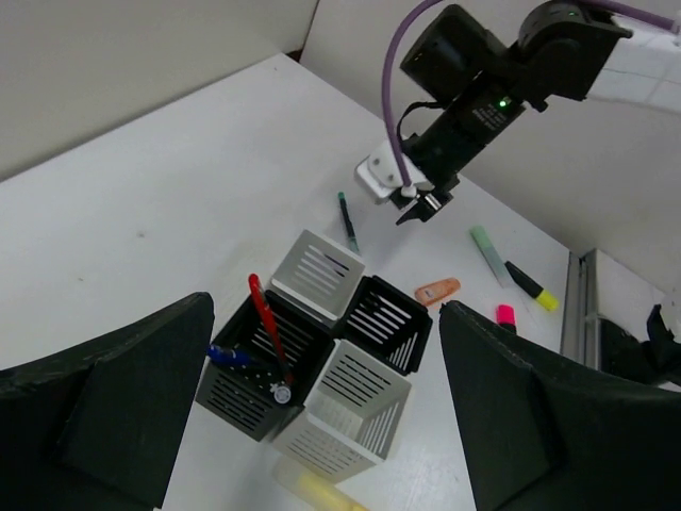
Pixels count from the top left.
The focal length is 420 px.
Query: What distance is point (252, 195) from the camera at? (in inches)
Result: I'd estimate 22.7in.
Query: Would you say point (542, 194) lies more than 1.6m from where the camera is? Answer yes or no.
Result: No
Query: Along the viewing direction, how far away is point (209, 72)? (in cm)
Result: Depth: 66.6cm.
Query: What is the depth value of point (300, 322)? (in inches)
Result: The depth is 14.7in.
